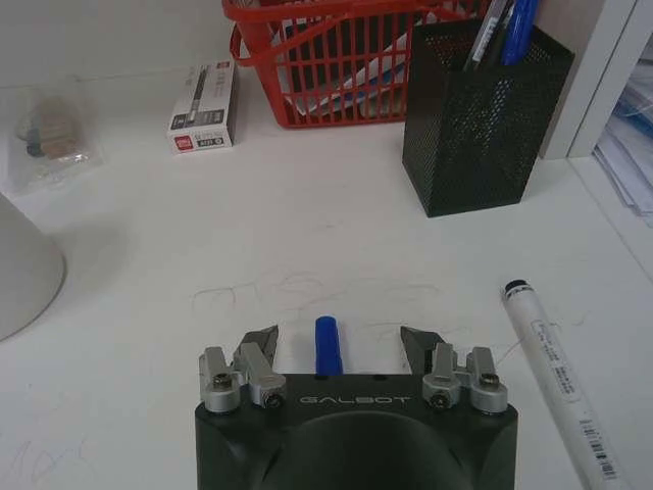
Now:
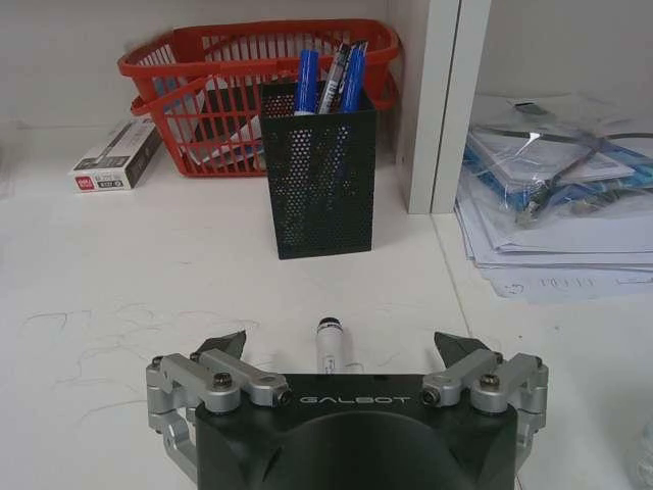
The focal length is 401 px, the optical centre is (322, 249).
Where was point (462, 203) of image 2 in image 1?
[602, 145]
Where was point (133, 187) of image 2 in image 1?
[233, 143]
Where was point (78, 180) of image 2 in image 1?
[176, 140]
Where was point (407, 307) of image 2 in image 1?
[580, 263]
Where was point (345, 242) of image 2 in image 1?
[497, 196]
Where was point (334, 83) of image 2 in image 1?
[495, 20]
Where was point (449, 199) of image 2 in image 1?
[590, 142]
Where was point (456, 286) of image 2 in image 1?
[623, 237]
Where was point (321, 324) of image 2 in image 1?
[511, 287]
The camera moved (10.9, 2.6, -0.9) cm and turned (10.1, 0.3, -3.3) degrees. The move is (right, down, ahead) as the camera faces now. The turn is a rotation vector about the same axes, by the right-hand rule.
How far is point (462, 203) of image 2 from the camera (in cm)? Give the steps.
Match in image 1: (602, 145)
Lens distortion: small
Without the rotation = (602, 145) rotated by (-10.1, -0.3, 3.3) degrees = (595, 234)
Shift in x = 595 - 462 = 133 px
Pixels from centre = 595 - 322 = 273 px
Depth = (focal length · move right - pixels from centre · move ahead) / shift = (401 · 10.9 - 273 · (-0.9)) / 133 = (4370.9 - (-245.7)) / 133 = 4616.6 / 133 = 34.7 cm
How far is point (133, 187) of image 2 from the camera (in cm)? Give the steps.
Match in image 1: (233, 143)
Lens distortion: small
Without the rotation = (233, 143) rotated by (-10.1, -0.3, 3.3) degrees = (238, 211)
Shift in x = 238 - 133 = 105 px
Pixels from centre = 238 - 322 = -84 px
Depth = (focal length · move right - pixels from centre · move ahead) / shift = (401 · 10.9 - (-84) · (-0.9)) / 105 = (4370.9 - 75.6) / 105 = 4295.3 / 105 = 40.9 cm
